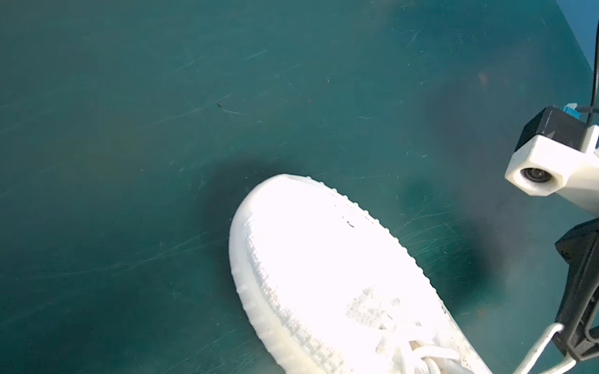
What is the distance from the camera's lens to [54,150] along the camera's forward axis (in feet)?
0.528

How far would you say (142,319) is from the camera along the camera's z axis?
6.01 inches

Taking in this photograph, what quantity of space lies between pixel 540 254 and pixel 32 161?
1.198 ft

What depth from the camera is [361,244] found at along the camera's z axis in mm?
169

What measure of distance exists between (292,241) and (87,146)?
4.00 inches

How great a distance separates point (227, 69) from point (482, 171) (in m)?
0.224

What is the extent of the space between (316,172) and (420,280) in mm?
88

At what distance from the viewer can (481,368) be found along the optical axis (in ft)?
0.542

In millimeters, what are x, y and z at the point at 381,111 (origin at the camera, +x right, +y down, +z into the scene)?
(64, -53, 246)

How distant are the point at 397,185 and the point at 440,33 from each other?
0.173 m

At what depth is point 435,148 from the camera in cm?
25.8

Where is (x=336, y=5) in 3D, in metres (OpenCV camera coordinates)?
(0.031, -0.131, 0.259)

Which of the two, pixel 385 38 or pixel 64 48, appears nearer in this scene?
pixel 64 48

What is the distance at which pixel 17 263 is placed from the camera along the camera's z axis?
0.474 feet

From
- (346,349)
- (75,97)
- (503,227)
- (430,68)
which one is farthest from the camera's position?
(430,68)

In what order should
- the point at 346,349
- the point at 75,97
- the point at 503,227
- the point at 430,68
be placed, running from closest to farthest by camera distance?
the point at 346,349 → the point at 75,97 → the point at 503,227 → the point at 430,68

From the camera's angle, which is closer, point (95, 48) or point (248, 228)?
point (248, 228)

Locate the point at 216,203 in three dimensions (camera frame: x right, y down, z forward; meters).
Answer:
(-0.042, 0.009, 0.179)

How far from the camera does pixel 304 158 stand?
0.207 metres

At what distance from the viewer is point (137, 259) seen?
159 mm

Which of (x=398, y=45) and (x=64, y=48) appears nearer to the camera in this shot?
(x=64, y=48)

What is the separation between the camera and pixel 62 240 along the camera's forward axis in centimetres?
15.2

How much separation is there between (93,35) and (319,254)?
15.1 centimetres
